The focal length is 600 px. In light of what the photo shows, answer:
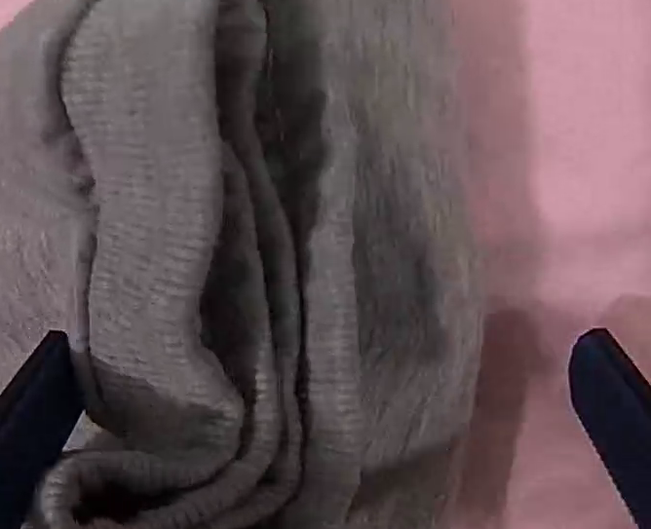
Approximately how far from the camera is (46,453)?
8.9cm

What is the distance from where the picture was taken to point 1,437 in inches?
3.03

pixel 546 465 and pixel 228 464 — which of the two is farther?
pixel 546 465

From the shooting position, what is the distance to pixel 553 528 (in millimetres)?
119

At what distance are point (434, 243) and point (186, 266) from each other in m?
0.052

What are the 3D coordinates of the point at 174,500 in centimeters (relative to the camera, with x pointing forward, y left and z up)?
(9.2, 2.4, -3.9)

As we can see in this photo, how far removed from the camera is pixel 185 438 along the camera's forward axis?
97 mm

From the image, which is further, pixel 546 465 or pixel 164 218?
pixel 546 465

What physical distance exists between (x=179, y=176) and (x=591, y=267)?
0.089m

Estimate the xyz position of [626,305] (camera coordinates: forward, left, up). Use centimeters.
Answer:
(11.9, -6.5, -1.1)

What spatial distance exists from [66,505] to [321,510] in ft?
0.148

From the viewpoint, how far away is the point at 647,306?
0.116 m

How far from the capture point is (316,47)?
110 mm

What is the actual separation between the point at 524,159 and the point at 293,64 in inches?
2.36

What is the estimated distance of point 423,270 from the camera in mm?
121

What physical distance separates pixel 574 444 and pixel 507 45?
3.85 inches

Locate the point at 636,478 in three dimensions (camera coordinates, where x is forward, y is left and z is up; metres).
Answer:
(0.081, -0.048, -0.035)

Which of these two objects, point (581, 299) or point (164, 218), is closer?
point (164, 218)

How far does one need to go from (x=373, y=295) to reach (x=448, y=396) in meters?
0.026

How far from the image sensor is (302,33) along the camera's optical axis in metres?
0.110

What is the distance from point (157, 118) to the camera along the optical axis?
0.094 meters
